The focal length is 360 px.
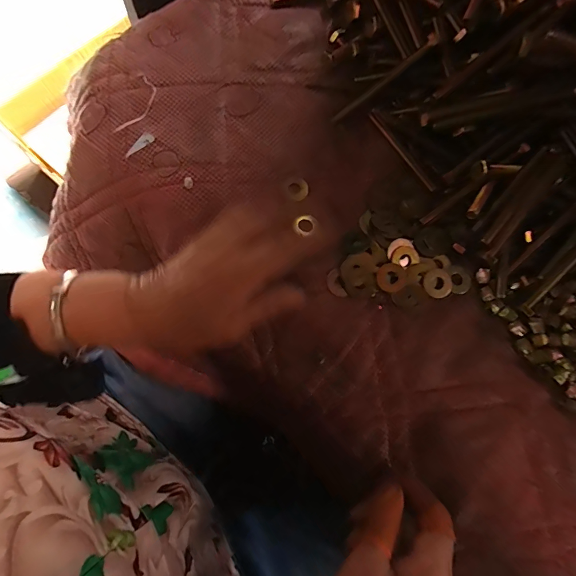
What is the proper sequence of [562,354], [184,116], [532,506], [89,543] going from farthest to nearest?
[184,116] → [562,354] → [532,506] → [89,543]

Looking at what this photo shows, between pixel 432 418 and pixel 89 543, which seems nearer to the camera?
pixel 89 543

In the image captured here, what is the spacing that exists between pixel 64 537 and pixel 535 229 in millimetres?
390

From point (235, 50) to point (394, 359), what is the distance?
326mm

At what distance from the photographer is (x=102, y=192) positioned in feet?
1.102

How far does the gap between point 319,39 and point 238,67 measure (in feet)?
0.292

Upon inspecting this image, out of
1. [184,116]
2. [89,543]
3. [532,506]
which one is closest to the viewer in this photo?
[89,543]

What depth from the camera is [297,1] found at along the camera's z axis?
0.376 metres

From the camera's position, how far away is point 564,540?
0.846 ft

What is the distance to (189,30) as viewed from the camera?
13.92 inches

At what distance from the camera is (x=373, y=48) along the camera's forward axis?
337 mm

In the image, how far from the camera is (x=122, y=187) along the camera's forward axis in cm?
32.4

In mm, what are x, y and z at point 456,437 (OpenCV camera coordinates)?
(127, 113, 274)

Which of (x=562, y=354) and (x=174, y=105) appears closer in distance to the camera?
(x=562, y=354)

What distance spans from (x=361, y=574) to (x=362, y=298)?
185mm

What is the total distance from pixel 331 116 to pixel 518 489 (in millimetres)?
344

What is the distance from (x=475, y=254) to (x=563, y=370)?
4.50 inches

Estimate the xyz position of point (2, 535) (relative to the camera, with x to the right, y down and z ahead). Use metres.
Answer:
(-0.133, 0.115, 0.170)

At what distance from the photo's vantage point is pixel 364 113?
0.341m

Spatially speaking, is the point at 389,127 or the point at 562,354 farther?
the point at 389,127

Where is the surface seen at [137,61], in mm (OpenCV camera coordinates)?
(-139, -209, 337)

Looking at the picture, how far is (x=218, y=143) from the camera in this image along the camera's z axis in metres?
0.326

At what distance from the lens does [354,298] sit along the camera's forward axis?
0.299m
